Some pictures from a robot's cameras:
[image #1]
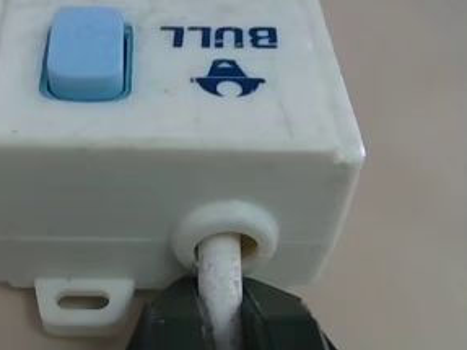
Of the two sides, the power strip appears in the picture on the left.
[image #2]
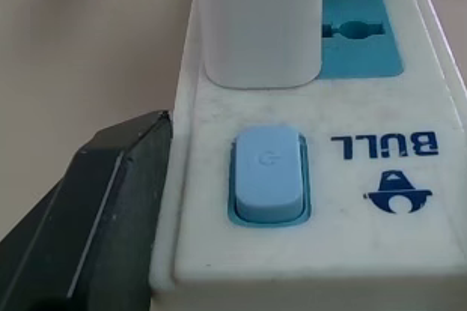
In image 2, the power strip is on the right.
